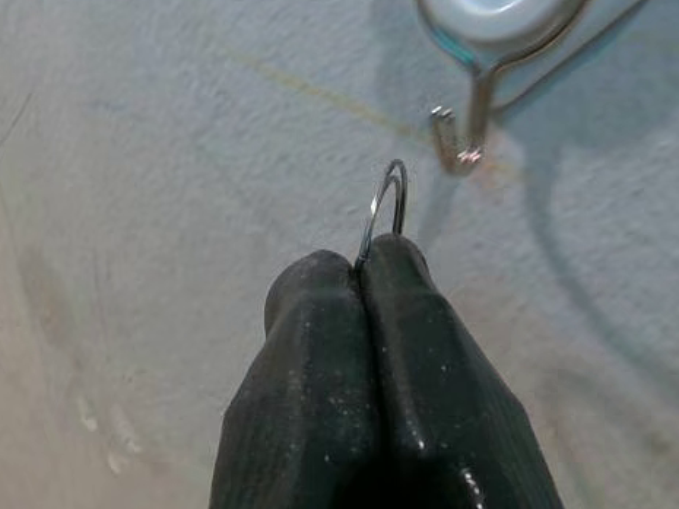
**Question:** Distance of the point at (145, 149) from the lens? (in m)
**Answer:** 0.202 metres

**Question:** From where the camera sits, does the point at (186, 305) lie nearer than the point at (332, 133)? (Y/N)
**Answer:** N

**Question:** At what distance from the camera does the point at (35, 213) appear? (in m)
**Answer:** 0.271 metres

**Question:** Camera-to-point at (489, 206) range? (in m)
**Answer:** 0.131 metres

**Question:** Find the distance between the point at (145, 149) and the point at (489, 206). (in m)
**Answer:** 0.125 metres

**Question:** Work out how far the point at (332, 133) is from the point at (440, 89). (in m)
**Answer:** 0.033 metres

